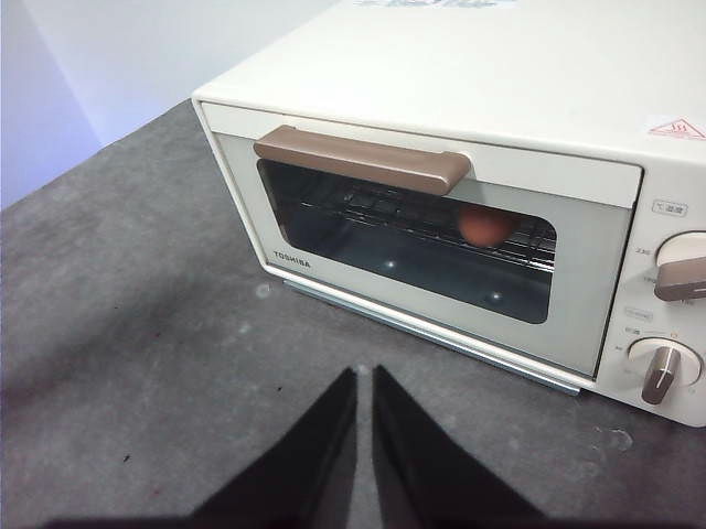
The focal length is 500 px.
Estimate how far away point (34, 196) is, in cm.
70.8
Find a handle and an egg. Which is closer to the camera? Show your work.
Handle: pixel (432, 173), depth ≈ 25.1 cm
Egg: pixel (487, 226), depth ≈ 33.2 cm
Comparison: 25.1 < 33.2
Answer: handle
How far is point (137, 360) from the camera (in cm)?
44.6
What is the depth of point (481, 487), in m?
0.072
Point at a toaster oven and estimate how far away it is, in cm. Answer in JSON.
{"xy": [474, 175], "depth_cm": 26.7}
